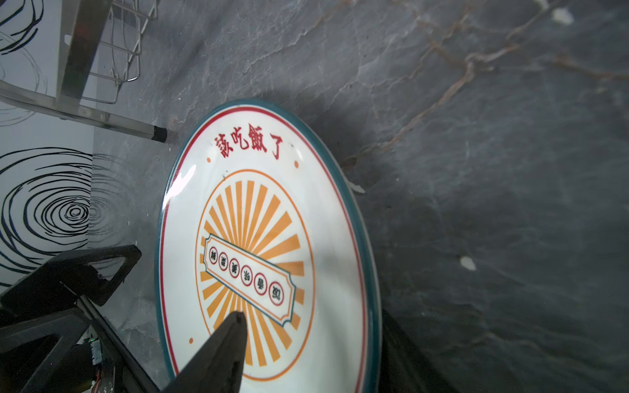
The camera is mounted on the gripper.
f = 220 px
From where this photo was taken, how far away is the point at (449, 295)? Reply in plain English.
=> Estimated at 8.1 centimeters.
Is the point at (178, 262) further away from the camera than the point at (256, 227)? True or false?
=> True
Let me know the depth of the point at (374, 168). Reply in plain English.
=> The camera is 10.1 centimeters from the point at (374, 168).
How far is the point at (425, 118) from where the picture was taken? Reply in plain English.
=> The camera is 8.9 centimeters from the point at (425, 118).
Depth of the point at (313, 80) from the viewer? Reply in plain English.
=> Depth: 12.5 centimeters.
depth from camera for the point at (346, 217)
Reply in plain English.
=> It's roughly 8.3 centimeters from the lens.
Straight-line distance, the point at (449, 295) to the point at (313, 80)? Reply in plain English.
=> Roughly 11.6 centimeters in a straight line.
